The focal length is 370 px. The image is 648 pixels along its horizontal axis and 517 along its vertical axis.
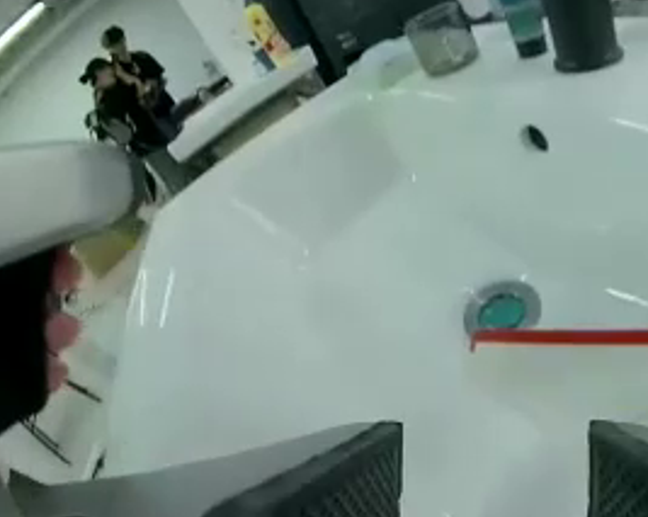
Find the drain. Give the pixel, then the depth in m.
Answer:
(503, 311), 0.238 m

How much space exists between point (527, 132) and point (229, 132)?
999 millimetres

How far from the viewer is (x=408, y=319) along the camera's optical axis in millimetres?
284

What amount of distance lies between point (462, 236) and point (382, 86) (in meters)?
0.178

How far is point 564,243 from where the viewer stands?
20.4 centimetres

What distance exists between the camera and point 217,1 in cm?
147.0

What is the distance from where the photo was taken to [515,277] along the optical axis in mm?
246

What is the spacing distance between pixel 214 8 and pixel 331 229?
1.577 meters

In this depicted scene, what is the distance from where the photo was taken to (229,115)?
3.351 ft

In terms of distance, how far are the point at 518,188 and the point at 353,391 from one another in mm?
190

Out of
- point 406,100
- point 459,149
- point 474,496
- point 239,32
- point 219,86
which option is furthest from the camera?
point 219,86

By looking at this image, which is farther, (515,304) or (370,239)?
(370,239)

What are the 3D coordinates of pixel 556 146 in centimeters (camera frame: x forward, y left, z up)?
(17.2, -12.6, 6.5)

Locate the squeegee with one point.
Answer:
(607, 338)

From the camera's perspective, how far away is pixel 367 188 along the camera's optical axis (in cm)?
40.4

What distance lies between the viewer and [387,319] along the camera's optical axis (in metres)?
0.297

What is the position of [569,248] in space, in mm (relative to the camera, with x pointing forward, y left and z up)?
(202, -157, 6)

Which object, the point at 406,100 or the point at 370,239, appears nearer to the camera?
the point at 406,100

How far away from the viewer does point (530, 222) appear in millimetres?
228
